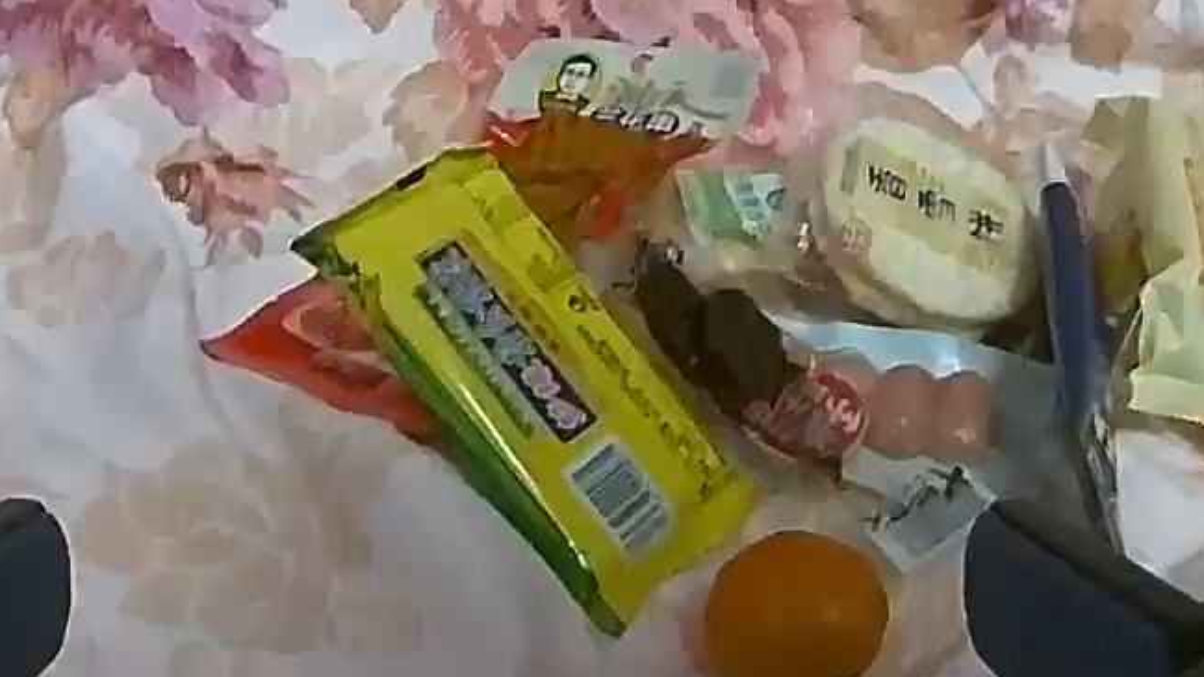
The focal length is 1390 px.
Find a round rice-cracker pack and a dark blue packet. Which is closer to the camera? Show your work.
Round rice-cracker pack: pixel (928, 223), depth ~ 37.1 cm
Dark blue packet: pixel (1067, 308), depth ~ 32.9 cm
Compare the depths: 32.9 < 37.1
Closer: dark blue packet
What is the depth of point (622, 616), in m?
0.280
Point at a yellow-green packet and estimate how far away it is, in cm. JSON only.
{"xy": [531, 384], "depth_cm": 29.9}
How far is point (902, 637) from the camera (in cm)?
27.2
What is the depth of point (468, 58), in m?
0.455
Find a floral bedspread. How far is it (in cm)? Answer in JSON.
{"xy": [169, 459], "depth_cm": 30.0}
